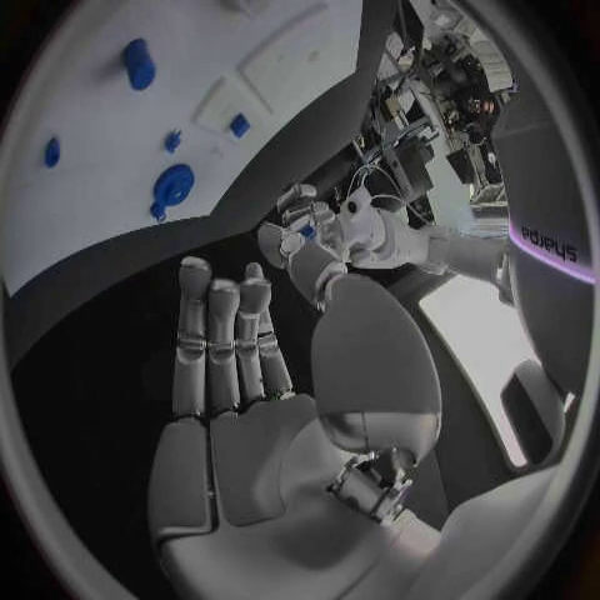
Q: What's the range from the camera to the point at (x=413, y=180)?
(A) 90cm
(B) 49cm
(C) 26cm
(D) 14cm
A: (A)
Q: please estimate depth for the point at (x=421, y=169)
(A) 33cm
(B) 53cm
(C) 87cm
A: (C)
Q: Of the two, the point at (x=273, y=145) and the point at (x=414, y=143), which is closest to the camera?
(A) the point at (x=414, y=143)
(B) the point at (x=273, y=145)
A: (B)
Q: i need the depth for the point at (x=349, y=156)
(A) 109cm
(B) 187cm
A: (A)
Q: How far does the point at (x=156, y=178) lie from the point of view of this shot?
(A) 22cm
(B) 15cm
A: (B)
